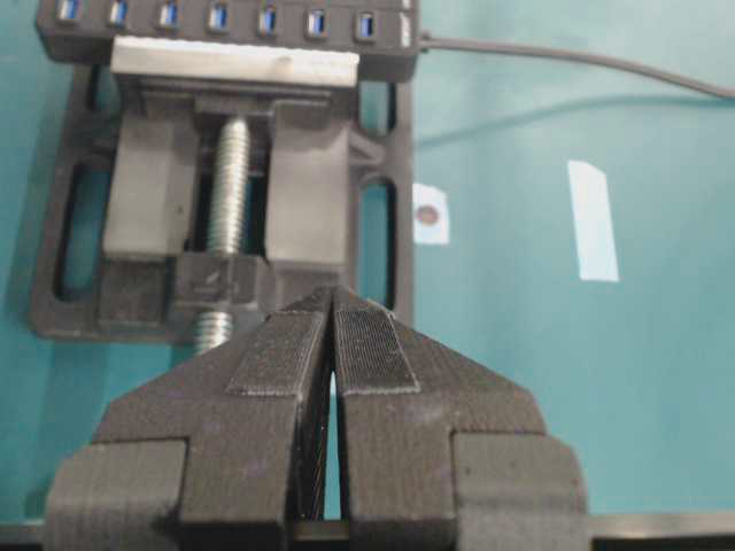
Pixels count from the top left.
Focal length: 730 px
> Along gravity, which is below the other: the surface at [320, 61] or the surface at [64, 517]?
The surface at [320, 61]
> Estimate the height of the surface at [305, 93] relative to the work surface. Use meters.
0.048 m
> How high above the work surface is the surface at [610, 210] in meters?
0.000 m
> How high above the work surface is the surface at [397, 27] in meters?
0.059 m
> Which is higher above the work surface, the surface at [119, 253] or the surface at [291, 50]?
The surface at [291, 50]
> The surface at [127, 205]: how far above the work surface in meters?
0.029 m
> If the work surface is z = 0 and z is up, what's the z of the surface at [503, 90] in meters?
0.000 m
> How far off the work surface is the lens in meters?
0.296 m
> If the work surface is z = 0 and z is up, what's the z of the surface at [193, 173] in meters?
0.023 m
